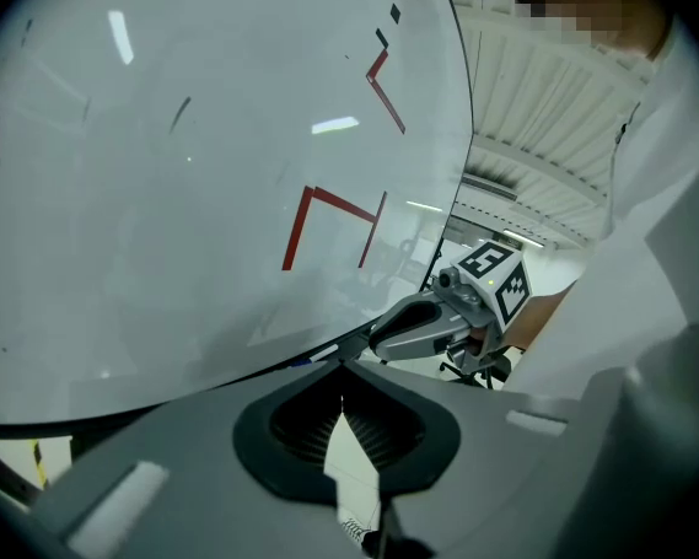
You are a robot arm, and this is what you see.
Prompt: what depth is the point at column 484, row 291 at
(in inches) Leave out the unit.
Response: 6.3

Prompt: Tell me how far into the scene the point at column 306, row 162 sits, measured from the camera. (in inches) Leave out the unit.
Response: 5.4

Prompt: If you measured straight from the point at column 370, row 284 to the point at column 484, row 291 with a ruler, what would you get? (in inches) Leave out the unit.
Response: 8.3

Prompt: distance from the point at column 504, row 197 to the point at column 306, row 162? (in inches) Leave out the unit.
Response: 140.9

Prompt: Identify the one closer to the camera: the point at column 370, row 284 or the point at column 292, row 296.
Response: point at column 292, row 296

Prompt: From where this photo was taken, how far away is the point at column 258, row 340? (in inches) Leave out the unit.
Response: 7.1

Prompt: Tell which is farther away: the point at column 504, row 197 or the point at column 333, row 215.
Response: point at column 504, row 197

